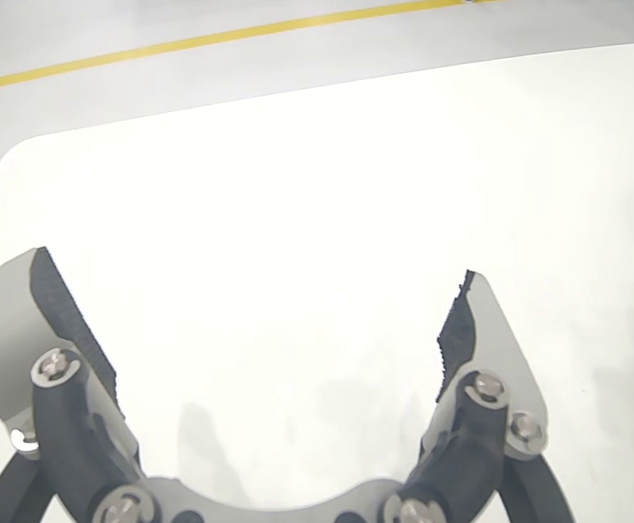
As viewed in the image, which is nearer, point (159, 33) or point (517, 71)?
point (517, 71)

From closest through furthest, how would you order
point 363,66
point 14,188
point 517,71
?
1. point 14,188
2. point 517,71
3. point 363,66

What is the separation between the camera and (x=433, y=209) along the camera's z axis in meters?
0.282

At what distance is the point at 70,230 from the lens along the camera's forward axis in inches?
10.42

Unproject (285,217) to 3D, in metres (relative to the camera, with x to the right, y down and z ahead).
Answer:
(-0.023, -0.032, 0.275)

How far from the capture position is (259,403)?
0.207 m

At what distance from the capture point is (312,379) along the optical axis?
0.216 metres

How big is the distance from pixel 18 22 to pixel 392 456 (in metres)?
2.987

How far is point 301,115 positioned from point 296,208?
10.3 centimetres

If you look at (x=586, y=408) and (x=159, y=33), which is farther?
(x=159, y=33)

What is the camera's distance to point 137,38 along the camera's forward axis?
5.873 ft

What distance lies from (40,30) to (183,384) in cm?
264.8

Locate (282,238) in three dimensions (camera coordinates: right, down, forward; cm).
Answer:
(-2.4, -1.6, 26.5)

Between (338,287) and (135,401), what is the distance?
137 mm

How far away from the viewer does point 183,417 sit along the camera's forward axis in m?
0.201

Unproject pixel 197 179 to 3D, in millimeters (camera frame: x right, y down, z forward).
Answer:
(-93, -64, 292)

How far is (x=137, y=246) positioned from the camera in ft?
0.848

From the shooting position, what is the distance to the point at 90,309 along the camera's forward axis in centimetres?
23.2

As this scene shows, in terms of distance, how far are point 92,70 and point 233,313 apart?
1946 mm

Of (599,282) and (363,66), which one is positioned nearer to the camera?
(599,282)

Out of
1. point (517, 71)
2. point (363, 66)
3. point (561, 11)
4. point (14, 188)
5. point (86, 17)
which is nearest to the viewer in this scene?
point (14, 188)

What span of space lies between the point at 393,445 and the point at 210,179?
22.1 centimetres

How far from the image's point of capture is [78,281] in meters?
0.242
